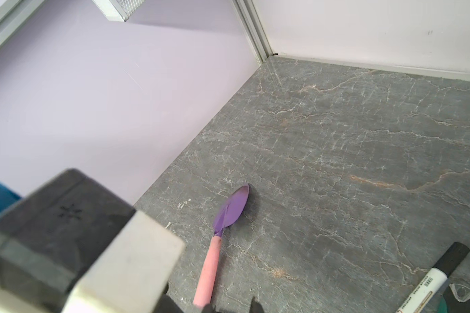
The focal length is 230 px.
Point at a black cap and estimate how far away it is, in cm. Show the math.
Position in the image: (457, 252)
Edge pixels: (441, 271), (463, 244)
Size in pixels = √((463 - 441)² + (271 - 244)²) = 35 px
True size ≈ 3.4 cm
Distance from the camera = focal length × true size / size in pixels = 230 × 3.4 / 35 = 22.3 cm
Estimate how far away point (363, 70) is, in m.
0.409
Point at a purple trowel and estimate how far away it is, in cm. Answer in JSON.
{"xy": [231, 209], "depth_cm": 38.5}
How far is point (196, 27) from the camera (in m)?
0.540
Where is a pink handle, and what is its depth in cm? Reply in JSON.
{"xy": [207, 278], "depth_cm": 34.7}
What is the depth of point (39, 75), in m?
0.436
